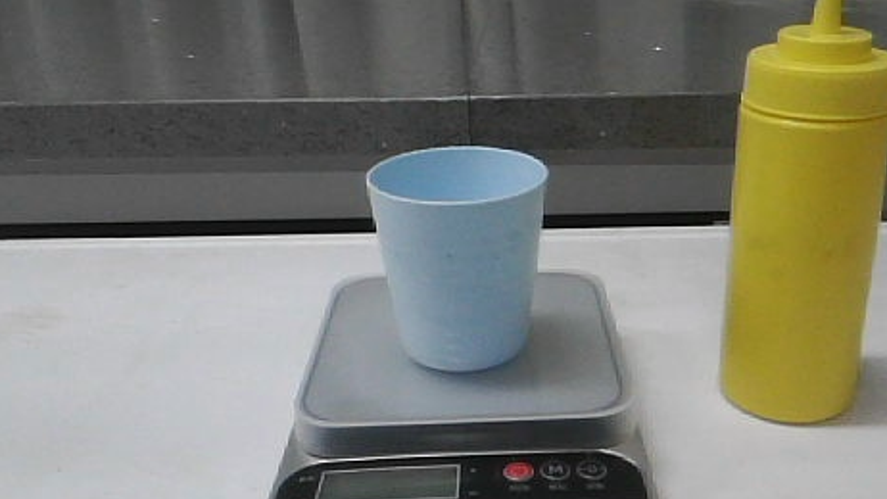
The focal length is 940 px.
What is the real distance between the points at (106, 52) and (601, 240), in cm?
93.3
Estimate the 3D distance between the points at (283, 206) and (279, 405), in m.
0.249
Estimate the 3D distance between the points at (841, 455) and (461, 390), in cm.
16.8
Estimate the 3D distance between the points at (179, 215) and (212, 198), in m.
0.029
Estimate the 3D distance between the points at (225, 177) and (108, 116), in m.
0.083
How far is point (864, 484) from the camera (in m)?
0.394
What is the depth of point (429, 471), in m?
0.374
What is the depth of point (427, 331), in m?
0.397
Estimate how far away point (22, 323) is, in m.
0.544
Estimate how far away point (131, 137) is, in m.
0.633
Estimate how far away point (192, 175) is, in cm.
66.1
